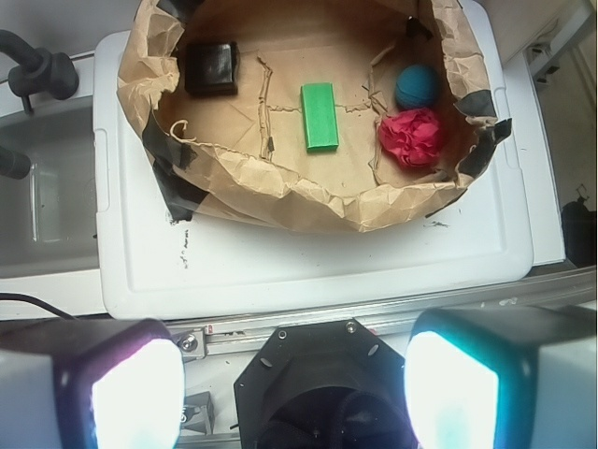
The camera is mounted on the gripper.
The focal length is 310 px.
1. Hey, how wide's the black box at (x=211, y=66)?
The real-world width of the black box at (x=211, y=66) is close to 5.0 cm.
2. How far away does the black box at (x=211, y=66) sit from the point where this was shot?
The camera is separated from the black box at (x=211, y=66) by 28.2 cm.
